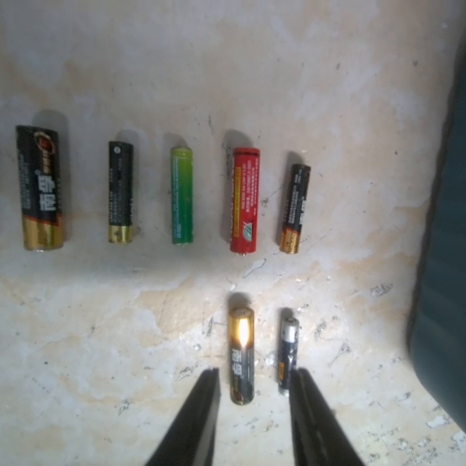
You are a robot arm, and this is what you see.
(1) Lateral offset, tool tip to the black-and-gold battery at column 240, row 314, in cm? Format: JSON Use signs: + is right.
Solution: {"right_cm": -1}
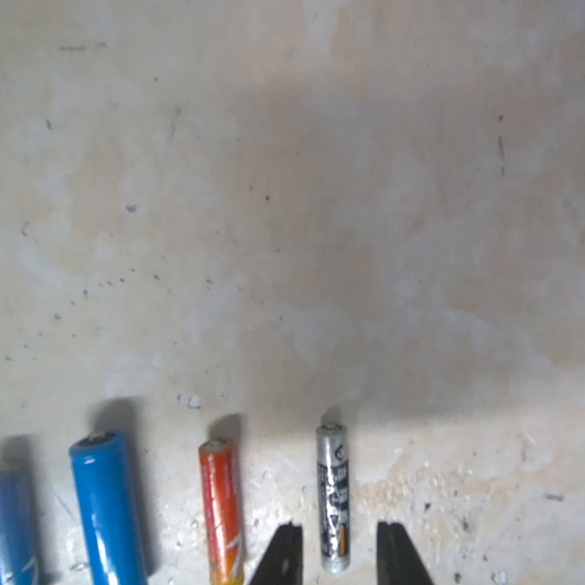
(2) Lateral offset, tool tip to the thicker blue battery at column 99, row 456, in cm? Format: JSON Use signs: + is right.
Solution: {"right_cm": -6}
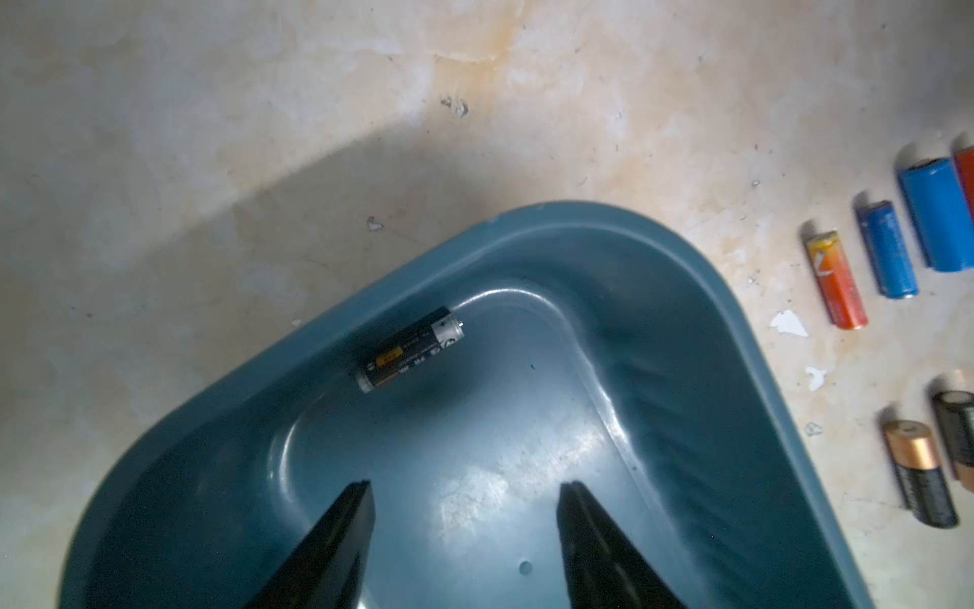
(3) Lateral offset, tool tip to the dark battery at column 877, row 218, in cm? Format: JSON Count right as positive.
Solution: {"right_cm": 19}
